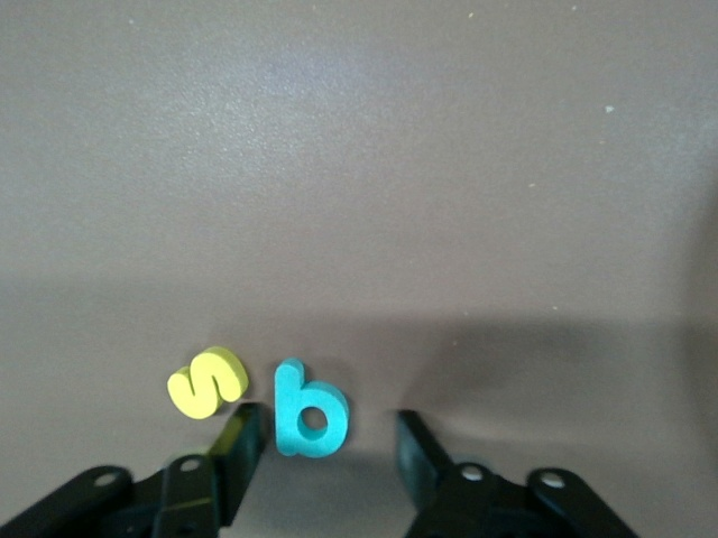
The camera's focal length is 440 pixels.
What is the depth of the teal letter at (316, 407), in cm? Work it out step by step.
Actual size ~ 2.4 cm
Endpoints: (275, 407), (348, 407)
Size in the image = 348 - 275 = 73 px
Distance = focal length * actual size / size in the image = 440 * 2.4 / 73 = 14.5 cm
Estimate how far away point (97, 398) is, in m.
0.16
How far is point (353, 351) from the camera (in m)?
0.15
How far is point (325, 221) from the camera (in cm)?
14.6
